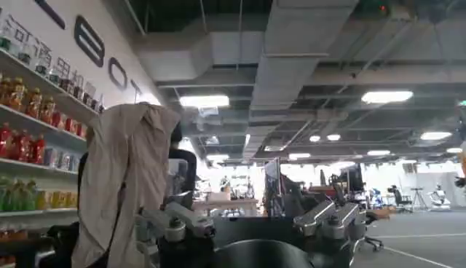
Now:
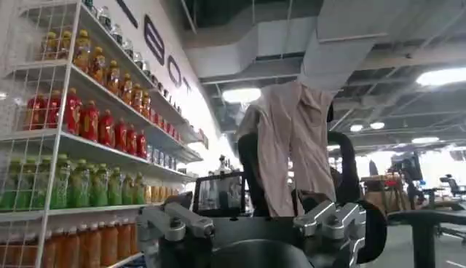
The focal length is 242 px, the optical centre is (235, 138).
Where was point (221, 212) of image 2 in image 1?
hidden
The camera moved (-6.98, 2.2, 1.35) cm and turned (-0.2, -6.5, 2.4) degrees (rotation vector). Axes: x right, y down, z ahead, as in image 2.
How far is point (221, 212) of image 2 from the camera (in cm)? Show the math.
In image 1: hidden, so can't triangulate
Depth ≈ 136.3 cm
